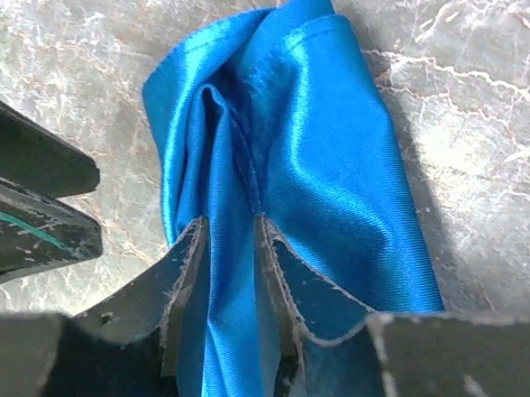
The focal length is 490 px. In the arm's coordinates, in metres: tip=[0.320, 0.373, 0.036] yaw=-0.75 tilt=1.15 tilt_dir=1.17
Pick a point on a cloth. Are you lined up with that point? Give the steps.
Cloth: pixel (270, 120)
Going straight down, the gripper lands at: (279, 229)
Error right in the image ≈ 0.008 m
Error up in the image ≈ 0.034 m
Image right, in the arm's axes = (cos(yaw), sin(yaw)) = (cos(-0.75), sin(-0.75)) = (0.732, -0.682)
Image up, in the arm's axes = (-sin(yaw), cos(yaw)) = (0.682, 0.732)
Move = error right · image right + error up · image up = 0.008 · (0.732, -0.682) + 0.034 · (0.682, 0.732) = (0.029, 0.019) m
Target = tip + move = (0.320, 0.373) + (0.029, 0.019) = (0.349, 0.392) m
Distance to move = √(0.029² + 0.019²) = 0.035 m
Lined up (within 0.02 m)? 0.035 ≥ 0.02, so no
